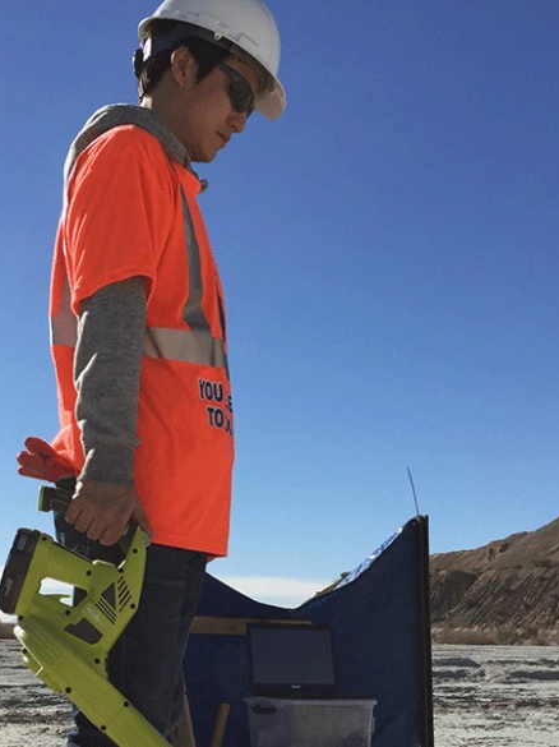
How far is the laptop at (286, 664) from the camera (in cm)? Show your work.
Edges: (249, 660), (334, 660)
Real size ~ 29.8 cm
Size in the image = 334 - 249 = 85 px
Focal length ~ 1100 px
Distance from the camera = focal length * real size / size in the image = 1100 * 29.8 / 85 = 385.6 cm
